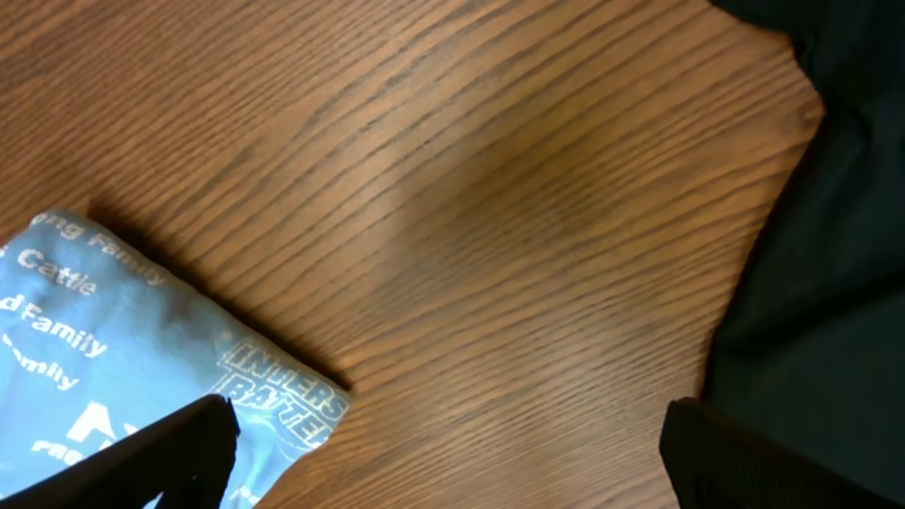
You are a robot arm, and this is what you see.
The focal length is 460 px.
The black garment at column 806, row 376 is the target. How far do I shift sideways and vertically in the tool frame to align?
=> right by 202 mm and down by 99 mm
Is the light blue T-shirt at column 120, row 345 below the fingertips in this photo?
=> no
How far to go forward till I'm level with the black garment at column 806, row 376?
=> about 134 mm
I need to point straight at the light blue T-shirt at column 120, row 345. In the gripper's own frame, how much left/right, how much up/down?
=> left by 164 mm and down by 65 mm
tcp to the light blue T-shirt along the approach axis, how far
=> about 113 mm
